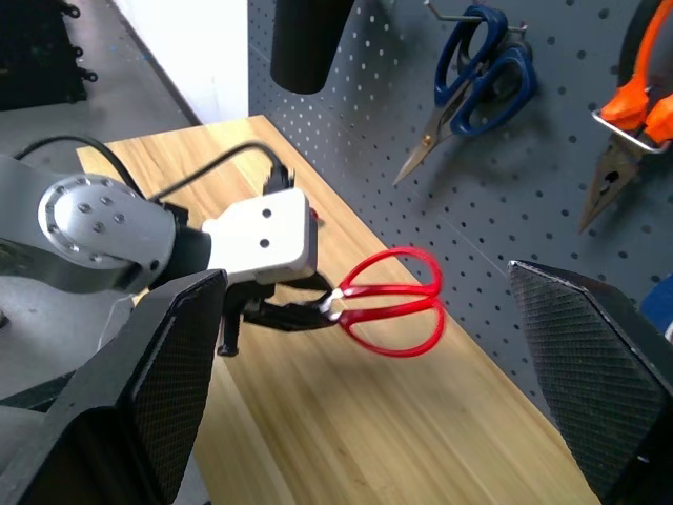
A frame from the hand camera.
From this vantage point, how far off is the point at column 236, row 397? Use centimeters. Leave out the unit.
37.6
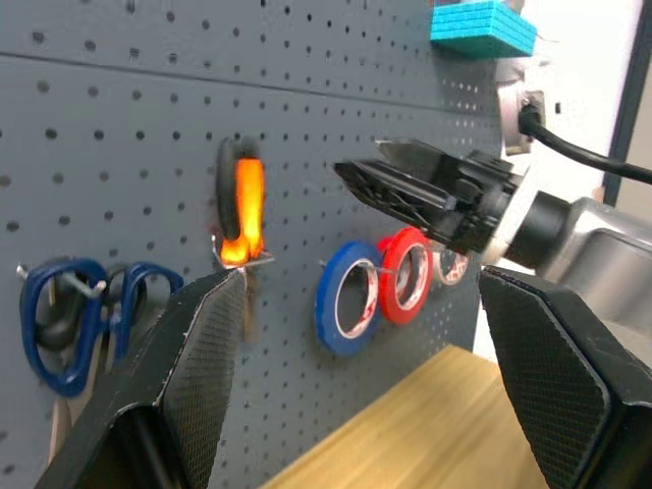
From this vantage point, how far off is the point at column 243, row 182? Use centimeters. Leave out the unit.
28.8
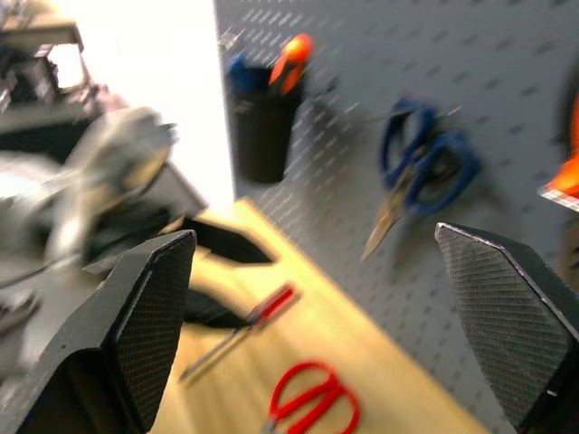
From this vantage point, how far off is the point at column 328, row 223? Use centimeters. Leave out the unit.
48.7
